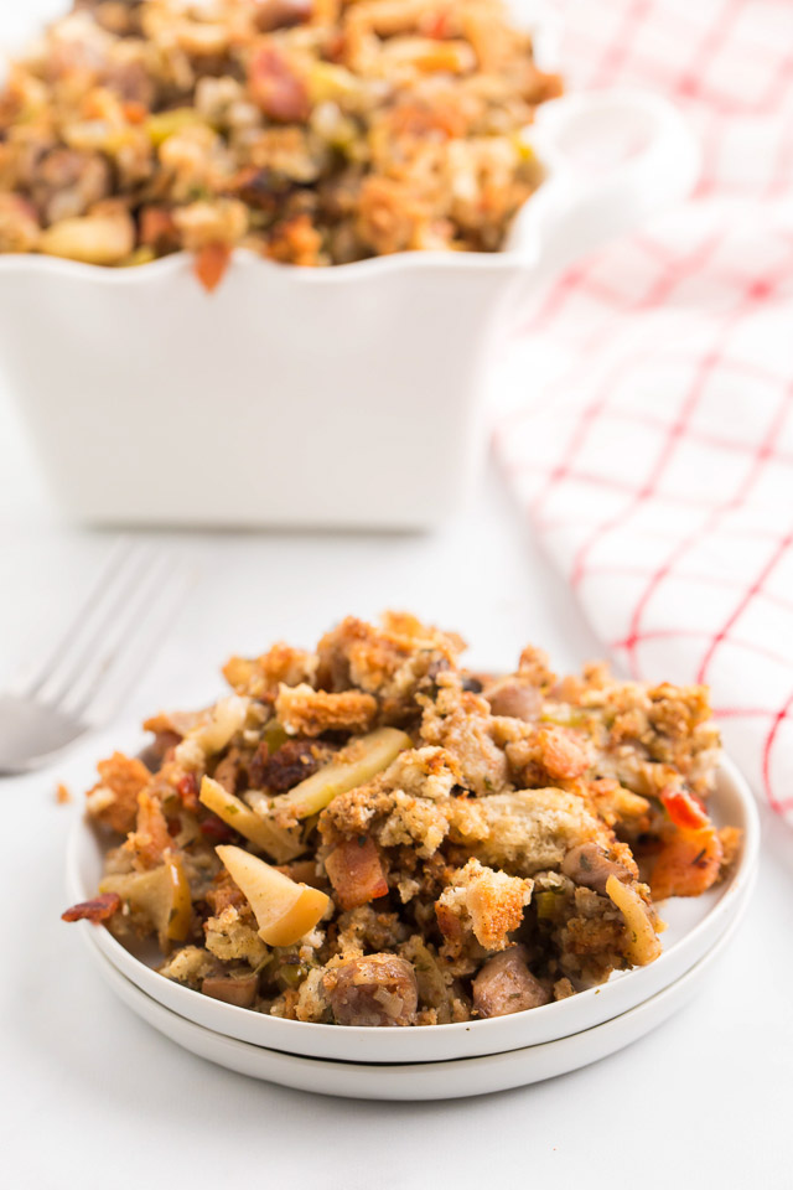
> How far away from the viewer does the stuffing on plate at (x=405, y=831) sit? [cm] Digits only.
46.1
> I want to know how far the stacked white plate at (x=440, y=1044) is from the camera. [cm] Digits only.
43.7
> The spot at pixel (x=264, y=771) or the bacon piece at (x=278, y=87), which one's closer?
spot at pixel (x=264, y=771)
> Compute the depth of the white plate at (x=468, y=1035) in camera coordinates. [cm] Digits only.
43.5
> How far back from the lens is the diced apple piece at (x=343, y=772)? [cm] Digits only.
48.1
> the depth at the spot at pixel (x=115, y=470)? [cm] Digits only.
69.6
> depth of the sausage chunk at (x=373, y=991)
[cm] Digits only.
43.6
